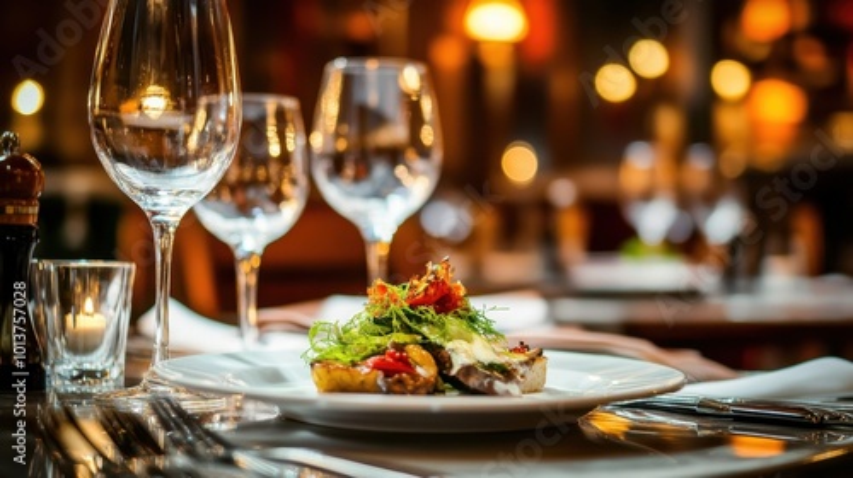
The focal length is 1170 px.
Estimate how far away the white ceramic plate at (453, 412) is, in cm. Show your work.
Edges: (161, 378), (686, 378)
Real size: about 28.6 cm
Size in the image = 686 - 161 = 525 px
Distance = focal length * real size / size in the image = 1170 * 28.6 / 525 = 63.7 cm
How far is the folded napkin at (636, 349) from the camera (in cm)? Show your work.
Edges: (525, 328), (738, 375)
Real size: about 19.2 cm
Size in the image = sqrt((738 - 525)^2 + (375 - 328)^2) = 218 px
Distance = focal length * real size / size in the image = 1170 * 19.2 / 218 = 103.0 cm
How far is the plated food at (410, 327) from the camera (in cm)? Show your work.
Edges: (304, 356), (547, 360)
Real size: about 15.2 cm
Size in the image = sqrt((547 - 304)^2 + (360 - 356)^2) = 243 px
Distance = focal length * real size / size in the image = 1170 * 15.2 / 243 = 73.2 cm
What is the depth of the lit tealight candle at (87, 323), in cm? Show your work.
Edges: (88, 297), (88, 354)
Real size: about 4.1 cm
Size in the image = 354 - 297 = 57 px
Distance = focal length * real size / size in the image = 1170 * 4.1 / 57 = 84.2 cm
